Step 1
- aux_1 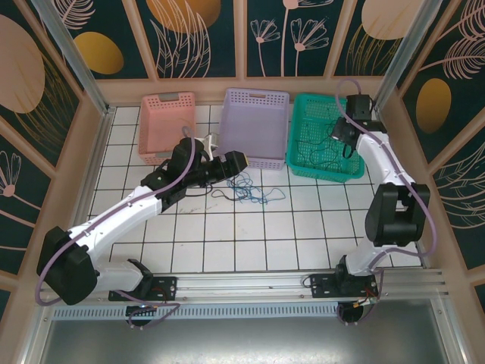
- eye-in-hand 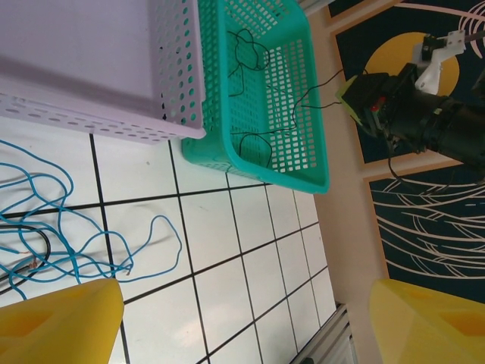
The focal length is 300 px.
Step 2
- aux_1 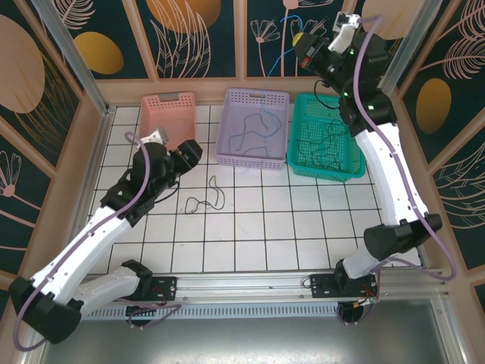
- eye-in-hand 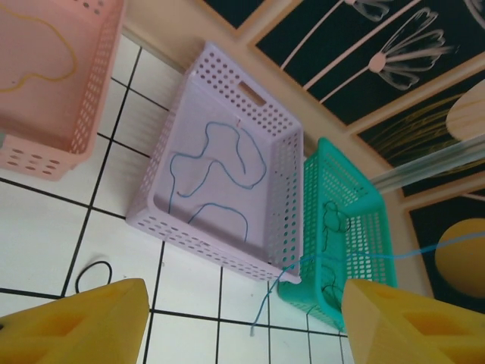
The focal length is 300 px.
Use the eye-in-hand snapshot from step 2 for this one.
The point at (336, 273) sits 25.0 inches from the camera.
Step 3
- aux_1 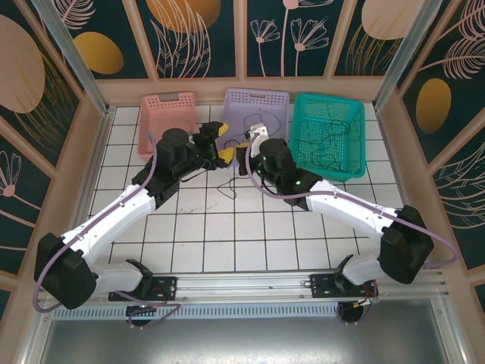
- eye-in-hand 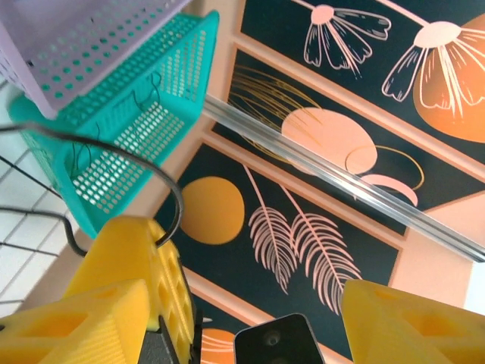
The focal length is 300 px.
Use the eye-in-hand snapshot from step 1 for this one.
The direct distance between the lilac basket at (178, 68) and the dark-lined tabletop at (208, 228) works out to 8.0 inches.
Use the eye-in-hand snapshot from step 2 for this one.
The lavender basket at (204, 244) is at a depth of 14.7 inches.
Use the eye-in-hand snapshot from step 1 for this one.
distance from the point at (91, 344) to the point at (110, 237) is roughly 9.4 inches
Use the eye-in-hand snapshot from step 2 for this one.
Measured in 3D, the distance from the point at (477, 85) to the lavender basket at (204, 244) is 24.8 inches.
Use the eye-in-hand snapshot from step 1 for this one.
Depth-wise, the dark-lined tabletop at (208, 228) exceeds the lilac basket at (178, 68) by 2.4 inches.
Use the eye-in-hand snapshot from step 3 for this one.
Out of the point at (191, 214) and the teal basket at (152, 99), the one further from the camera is the point at (191, 214).
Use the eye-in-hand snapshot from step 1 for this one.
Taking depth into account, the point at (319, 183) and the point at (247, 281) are 7.5 inches apart.
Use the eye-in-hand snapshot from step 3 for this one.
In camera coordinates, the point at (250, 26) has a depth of 22.6 inches.
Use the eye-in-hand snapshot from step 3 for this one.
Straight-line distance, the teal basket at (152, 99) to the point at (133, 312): 23.8 inches.
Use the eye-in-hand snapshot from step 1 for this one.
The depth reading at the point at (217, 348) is 14.8 inches.
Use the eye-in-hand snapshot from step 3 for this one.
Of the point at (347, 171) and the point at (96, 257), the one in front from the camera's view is the point at (96, 257).
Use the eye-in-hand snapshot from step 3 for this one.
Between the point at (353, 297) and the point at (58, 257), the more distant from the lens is the point at (58, 257).
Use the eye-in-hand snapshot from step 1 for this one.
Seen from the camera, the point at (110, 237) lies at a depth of 11.7 inches.
